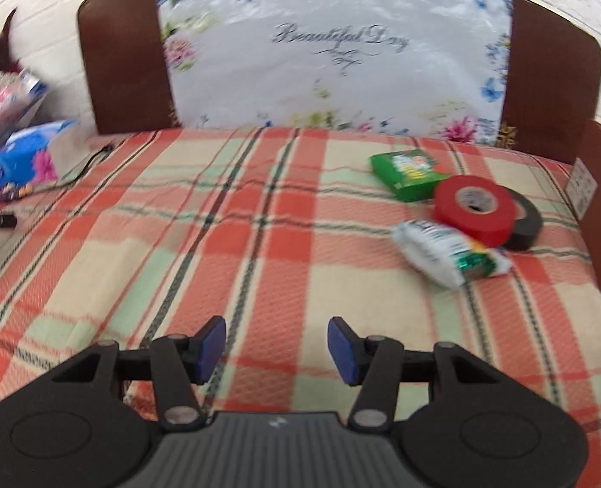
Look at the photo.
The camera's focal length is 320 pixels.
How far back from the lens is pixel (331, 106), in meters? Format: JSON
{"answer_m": 0.396}
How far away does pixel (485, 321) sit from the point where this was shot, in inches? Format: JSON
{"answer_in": 6.8}
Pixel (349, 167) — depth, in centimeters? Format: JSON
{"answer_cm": 30.9}
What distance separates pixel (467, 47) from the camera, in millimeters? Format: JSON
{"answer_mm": 317}
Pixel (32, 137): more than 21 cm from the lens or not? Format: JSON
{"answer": true}
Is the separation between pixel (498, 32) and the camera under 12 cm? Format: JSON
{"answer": false}
